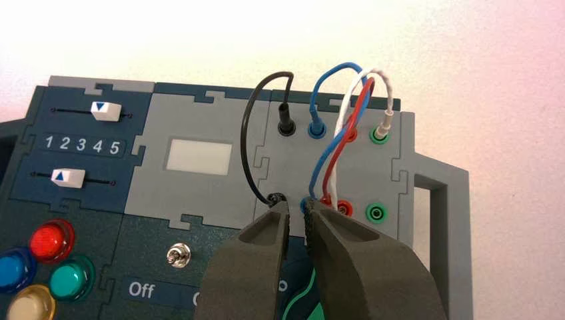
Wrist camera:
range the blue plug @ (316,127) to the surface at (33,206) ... 22 centimetres
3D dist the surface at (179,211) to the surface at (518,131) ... 32 centimetres
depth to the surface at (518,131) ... 28 centimetres
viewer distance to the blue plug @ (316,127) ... 20 centimetres
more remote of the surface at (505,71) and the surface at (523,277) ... the surface at (505,71)
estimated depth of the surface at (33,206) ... 22 centimetres
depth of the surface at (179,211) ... 21 centimetres
